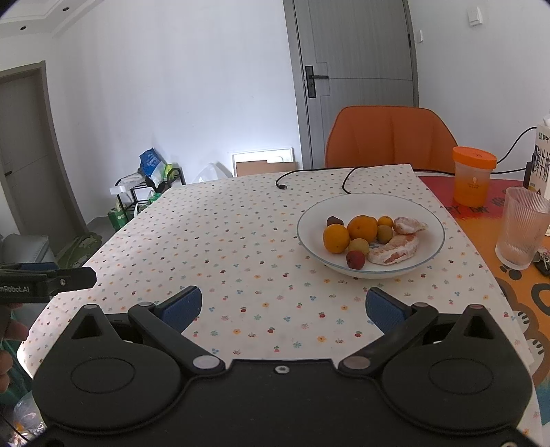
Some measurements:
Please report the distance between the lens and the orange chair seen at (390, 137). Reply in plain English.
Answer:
Approximately 2.6 feet.
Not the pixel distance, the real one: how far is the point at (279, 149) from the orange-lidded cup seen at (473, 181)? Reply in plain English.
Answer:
I'd say 5.2 feet.
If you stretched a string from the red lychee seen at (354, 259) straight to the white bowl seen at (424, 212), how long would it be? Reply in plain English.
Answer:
Looks like 0.5 feet.
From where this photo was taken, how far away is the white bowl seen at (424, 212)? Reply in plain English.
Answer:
It's roughly 1.2 feet from the lens.
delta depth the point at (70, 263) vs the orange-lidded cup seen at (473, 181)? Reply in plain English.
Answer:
My estimate is 4.5 feet.
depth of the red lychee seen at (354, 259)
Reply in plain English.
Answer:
It's roughly 1.0 feet from the lens.
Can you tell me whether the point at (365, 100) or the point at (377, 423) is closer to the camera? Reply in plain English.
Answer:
the point at (377, 423)
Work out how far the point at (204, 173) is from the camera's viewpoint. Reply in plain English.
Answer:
Estimated at 5.8 feet.
